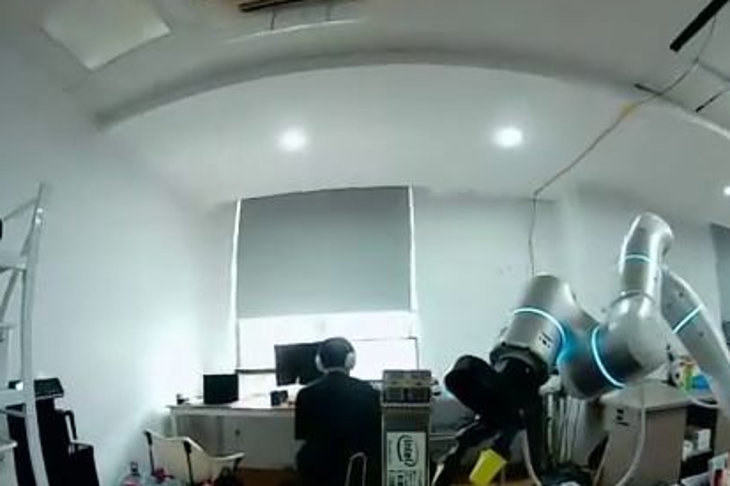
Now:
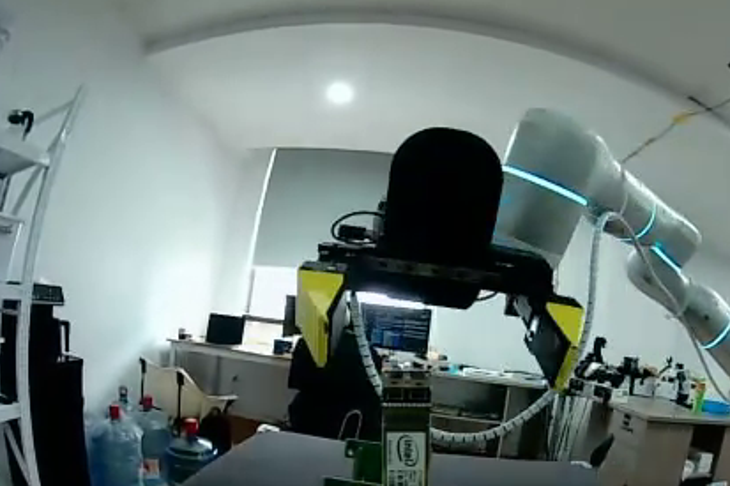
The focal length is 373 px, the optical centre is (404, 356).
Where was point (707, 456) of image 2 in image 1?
[705, 433]
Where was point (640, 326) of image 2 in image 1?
hidden
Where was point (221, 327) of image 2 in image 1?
[217, 387]
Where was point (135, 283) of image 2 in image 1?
[127, 358]
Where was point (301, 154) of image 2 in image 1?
[265, 202]
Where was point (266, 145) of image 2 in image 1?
[230, 199]
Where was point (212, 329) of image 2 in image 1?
[208, 390]
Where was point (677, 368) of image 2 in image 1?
[665, 351]
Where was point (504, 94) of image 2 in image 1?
[453, 116]
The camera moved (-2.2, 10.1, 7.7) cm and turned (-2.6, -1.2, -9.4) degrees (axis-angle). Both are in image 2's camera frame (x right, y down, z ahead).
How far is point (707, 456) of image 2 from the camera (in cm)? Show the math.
Same point in image 1: (705, 433)
Lens distortion: too large to triangulate
Estimated depth ~ 169.0 cm
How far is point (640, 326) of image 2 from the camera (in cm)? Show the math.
Same point in image 1: hidden, so can't triangulate
Estimated depth ~ 284.3 cm
